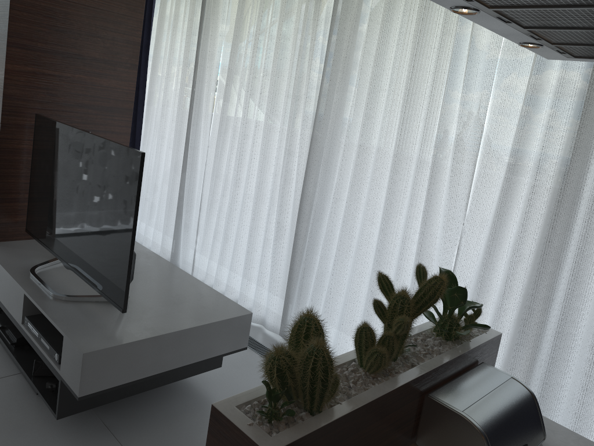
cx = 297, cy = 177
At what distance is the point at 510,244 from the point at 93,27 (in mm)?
2678

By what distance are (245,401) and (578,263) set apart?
1697 mm

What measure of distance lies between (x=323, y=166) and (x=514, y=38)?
2.03 m

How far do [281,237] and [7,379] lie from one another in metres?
1.72

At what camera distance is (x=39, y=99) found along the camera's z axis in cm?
302

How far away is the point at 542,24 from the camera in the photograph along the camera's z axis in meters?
0.95

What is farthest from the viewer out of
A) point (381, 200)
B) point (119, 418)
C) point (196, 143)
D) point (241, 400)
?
point (196, 143)

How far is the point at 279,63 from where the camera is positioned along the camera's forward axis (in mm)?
3467

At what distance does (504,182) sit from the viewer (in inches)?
91.9

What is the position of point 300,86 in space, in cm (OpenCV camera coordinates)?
(2, -59, 334)

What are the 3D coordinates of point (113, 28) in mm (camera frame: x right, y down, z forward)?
(-1158, -942, 3243)

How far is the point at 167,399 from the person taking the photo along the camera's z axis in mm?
2622

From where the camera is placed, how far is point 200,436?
7.84 ft

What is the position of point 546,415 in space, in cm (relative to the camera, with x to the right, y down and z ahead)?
(111, 105, 227)

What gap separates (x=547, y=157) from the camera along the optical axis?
89.3 inches

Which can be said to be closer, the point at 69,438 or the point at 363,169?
the point at 69,438

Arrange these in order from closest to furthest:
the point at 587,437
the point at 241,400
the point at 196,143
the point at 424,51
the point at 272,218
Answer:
the point at 241,400 → the point at 587,437 → the point at 424,51 → the point at 272,218 → the point at 196,143

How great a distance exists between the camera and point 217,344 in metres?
2.50

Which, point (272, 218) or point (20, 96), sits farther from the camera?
point (272, 218)

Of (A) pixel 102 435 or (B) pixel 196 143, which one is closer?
(A) pixel 102 435

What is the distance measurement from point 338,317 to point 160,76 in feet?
8.94

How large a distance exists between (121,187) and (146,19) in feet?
9.04

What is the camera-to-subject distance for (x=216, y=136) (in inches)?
157
